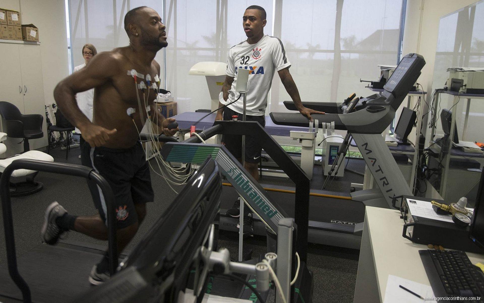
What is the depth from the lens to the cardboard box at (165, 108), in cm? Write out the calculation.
Edges: (157, 106), (177, 106)
True span across the view ≈ 32.5 cm
Span in pixels = 177 - 157 = 20 px
Focal length ≈ 350 px
Distance = focal length × true span / span in pixels = 350 × 32.5 / 20 = 568.8 cm
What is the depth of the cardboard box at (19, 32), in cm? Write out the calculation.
Edges: (17, 26), (19, 40)
True span across the view ≈ 21.2 cm
Span in pixels = √((19 - 17)² + (40 - 26)²) = 14 px
Distance = focal length × true span / span in pixels = 350 × 21.2 / 14 = 530.0 cm
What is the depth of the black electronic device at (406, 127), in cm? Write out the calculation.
Edges: (411, 109), (399, 140)
True span across the view ≈ 37.3 cm
Span in pixels = √((411 - 399)² + (140 - 109)²) = 33 px
Distance = focal length × true span / span in pixels = 350 × 37.3 / 33 = 395.6 cm
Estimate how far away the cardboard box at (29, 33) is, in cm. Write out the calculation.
Edges: (31, 23), (31, 41)
True span across the view ≈ 26.7 cm
Span in pixels = 41 - 23 = 18 px
Distance = focal length × true span / span in pixels = 350 × 26.7 / 18 = 519.2 cm
